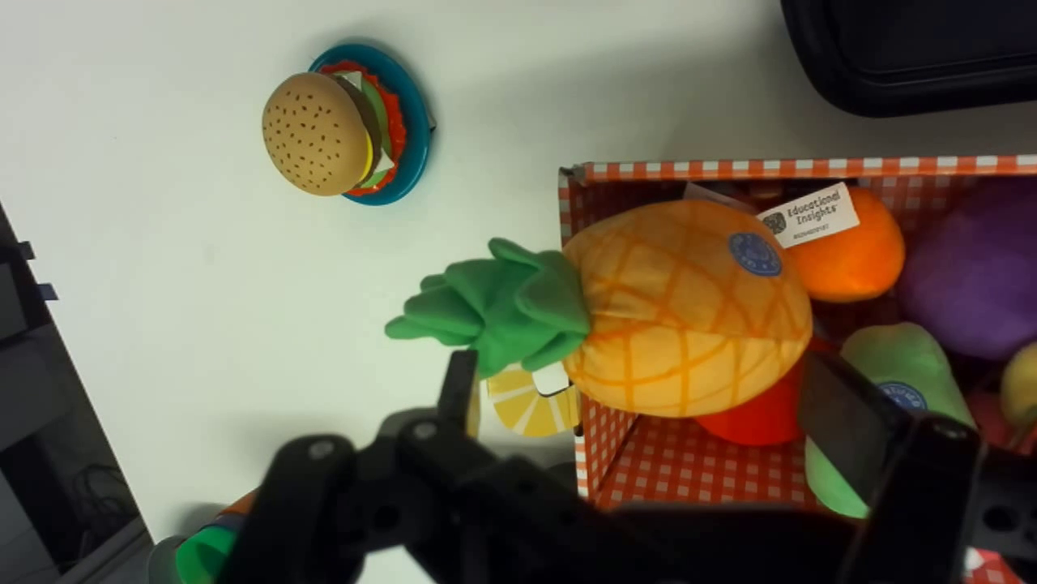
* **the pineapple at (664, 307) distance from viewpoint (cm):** 19.2
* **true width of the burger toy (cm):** 9.2
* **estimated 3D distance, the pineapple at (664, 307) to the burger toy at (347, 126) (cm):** 21.2
